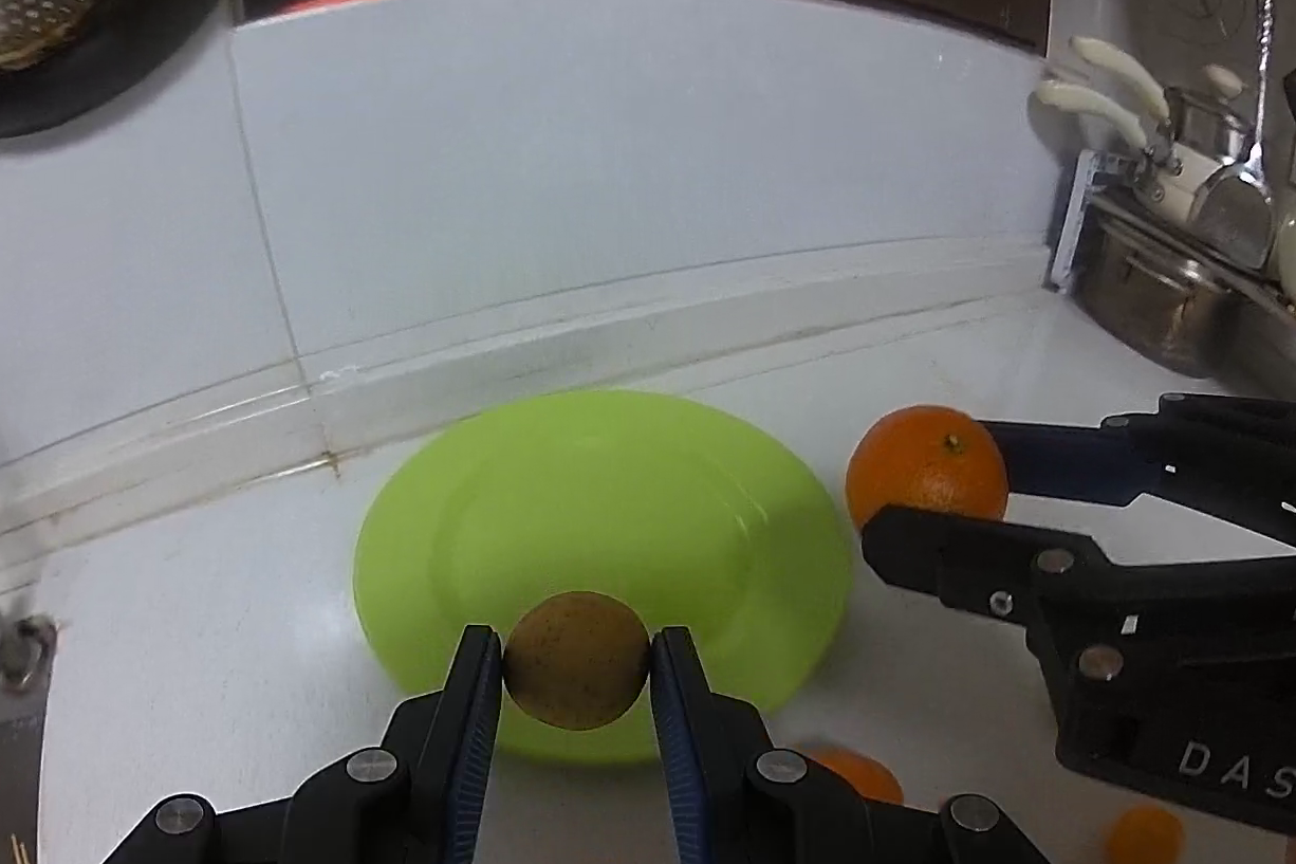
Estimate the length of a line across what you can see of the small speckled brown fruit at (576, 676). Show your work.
Physical size: about 2.7 cm
Edges: (576, 591), (576, 732)
Apparent size = 732 - 591 = 141 px
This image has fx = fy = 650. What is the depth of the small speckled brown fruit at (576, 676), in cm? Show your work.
Distance = focal length * physical size / apparent size = 650 * 2.7 / 141 = 12.4 cm
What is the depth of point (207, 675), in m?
0.25
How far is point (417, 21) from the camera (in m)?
0.25
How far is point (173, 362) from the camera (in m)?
0.30
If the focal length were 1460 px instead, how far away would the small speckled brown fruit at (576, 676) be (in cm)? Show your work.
Distance = focal length * physical size / apparent size = 1460 * 2.7 / 141 = 28.0 cm
